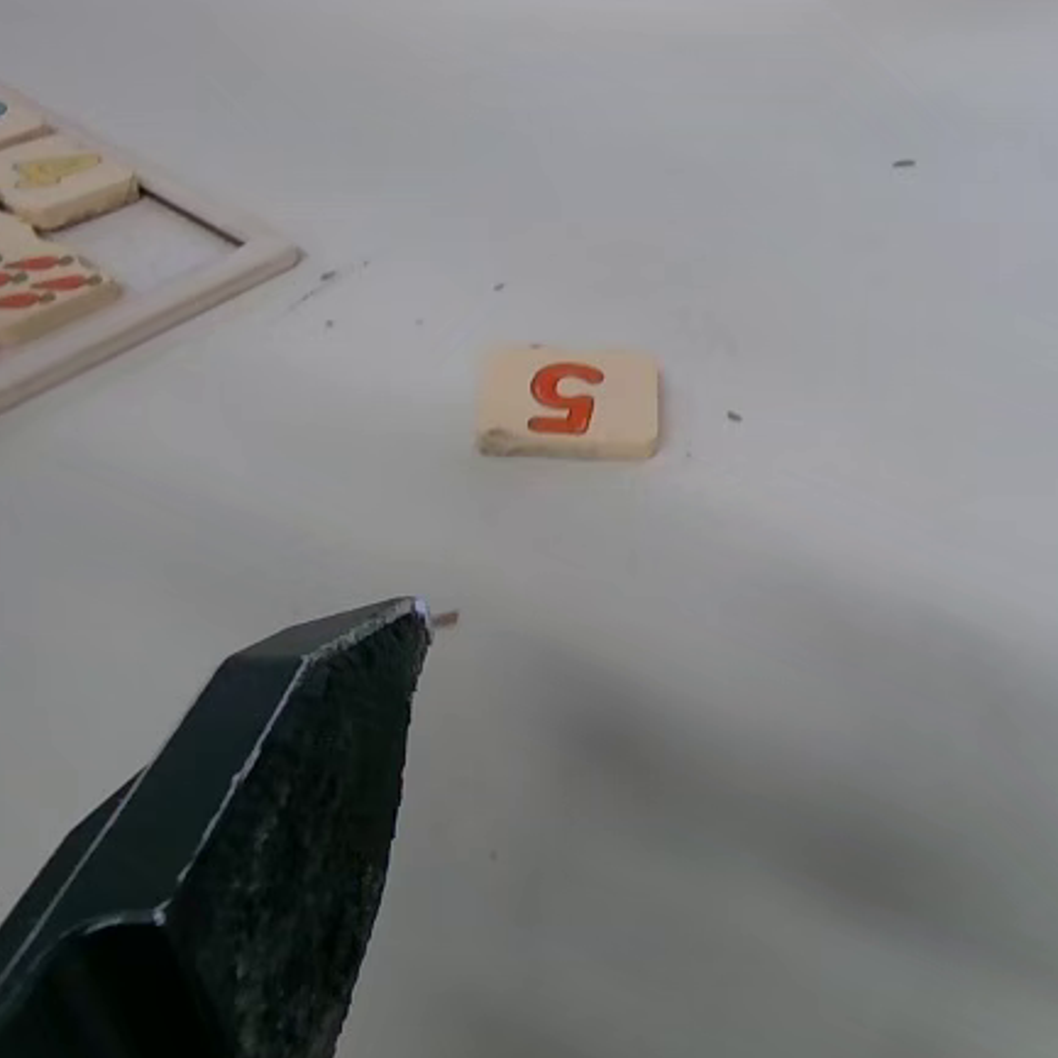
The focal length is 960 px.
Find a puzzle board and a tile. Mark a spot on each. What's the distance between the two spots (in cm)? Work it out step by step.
Puzzle board: at (42, 250), depth ≈ 20.9 cm
Tile: at (585, 404), depth ≈ 18.5 cm
Offset across the image ≈ 12.9 cm
Depth offset = 20.9 − 18.5 = 2.4 cm
Straight-line distance = √(offset across the image² + depth offset²) = √(12.9² + 2.4²) = 13.1 cm
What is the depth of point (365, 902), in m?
0.081
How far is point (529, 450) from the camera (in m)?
0.179
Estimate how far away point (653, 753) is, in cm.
13.7
